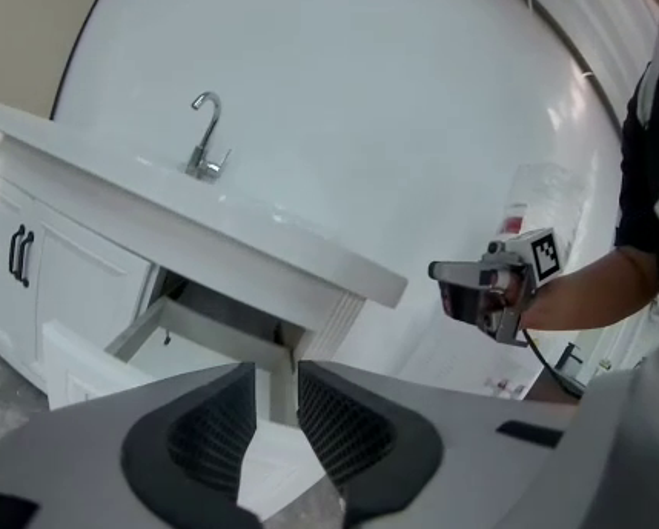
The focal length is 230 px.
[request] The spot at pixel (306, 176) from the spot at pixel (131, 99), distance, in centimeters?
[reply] 72.9 cm.
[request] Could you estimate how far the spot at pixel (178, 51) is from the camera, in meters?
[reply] 0.530 m.
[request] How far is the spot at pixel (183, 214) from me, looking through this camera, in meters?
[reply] 0.248 m.
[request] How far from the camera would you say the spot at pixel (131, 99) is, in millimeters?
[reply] 526 mm.
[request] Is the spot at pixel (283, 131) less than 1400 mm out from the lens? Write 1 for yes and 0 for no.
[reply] 1
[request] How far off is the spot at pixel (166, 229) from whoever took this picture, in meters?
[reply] 0.277 m.
